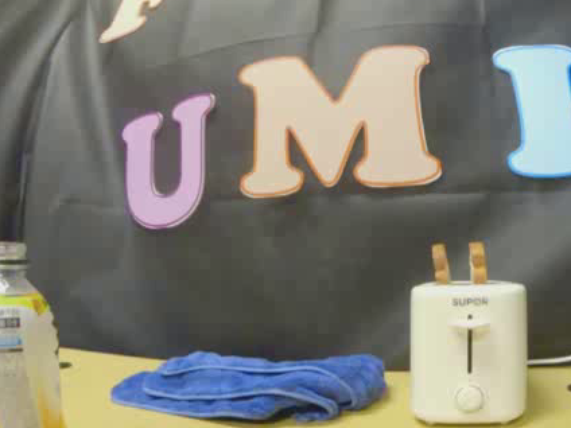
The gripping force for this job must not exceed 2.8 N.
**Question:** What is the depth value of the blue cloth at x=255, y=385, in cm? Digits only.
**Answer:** 46

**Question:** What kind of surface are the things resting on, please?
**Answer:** A yellowish tabletop

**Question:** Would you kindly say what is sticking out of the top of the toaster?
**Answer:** Two slices of bread

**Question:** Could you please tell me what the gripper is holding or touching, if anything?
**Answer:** No gripper is visible in the photo, so nothing can be seen being held or touched.

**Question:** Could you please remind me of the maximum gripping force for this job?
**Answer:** The maximum gripping force is 2.8 N.

